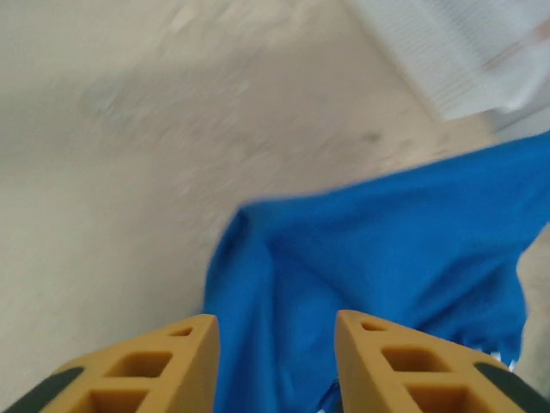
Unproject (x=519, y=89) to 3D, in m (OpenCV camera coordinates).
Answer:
(0.389, -0.179, 0.520)

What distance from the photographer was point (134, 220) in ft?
0.977

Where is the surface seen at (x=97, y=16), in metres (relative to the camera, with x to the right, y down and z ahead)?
(-0.181, -0.195, 0.344)

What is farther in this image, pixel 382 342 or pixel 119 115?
pixel 119 115

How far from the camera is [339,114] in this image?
46.2 centimetres

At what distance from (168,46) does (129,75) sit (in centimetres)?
6.3

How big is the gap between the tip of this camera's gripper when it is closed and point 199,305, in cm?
22.3

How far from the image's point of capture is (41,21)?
0.317 m

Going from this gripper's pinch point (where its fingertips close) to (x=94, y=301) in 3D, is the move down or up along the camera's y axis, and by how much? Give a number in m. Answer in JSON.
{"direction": "down", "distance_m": 0.043}

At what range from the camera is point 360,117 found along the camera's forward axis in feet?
1.572

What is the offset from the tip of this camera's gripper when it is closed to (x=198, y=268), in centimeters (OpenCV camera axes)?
(-6.9, 2.4, 21.6)

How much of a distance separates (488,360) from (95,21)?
41.9 cm

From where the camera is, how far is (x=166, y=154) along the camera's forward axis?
13.02 inches

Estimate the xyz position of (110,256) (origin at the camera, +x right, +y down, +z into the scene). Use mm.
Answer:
(-135, 44, 280)

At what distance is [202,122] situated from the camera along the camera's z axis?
36.1 cm

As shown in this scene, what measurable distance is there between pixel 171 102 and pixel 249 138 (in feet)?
0.300

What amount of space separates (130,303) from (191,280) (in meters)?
0.054

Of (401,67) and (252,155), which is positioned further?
(401,67)

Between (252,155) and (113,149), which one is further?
(252,155)

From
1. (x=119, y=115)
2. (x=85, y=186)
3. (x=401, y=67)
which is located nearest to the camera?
(x=85, y=186)

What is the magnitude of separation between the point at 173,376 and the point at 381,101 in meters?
0.526

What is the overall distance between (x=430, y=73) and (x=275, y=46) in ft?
0.830

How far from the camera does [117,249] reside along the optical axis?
28.4cm

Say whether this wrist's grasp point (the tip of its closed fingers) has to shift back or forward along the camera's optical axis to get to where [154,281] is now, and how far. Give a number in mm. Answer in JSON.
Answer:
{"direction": "forward", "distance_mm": 195}

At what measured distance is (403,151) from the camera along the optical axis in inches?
19.67

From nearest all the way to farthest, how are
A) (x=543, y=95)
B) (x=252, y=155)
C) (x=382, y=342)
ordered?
(x=382, y=342) → (x=252, y=155) → (x=543, y=95)

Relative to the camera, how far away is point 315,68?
0.470 m
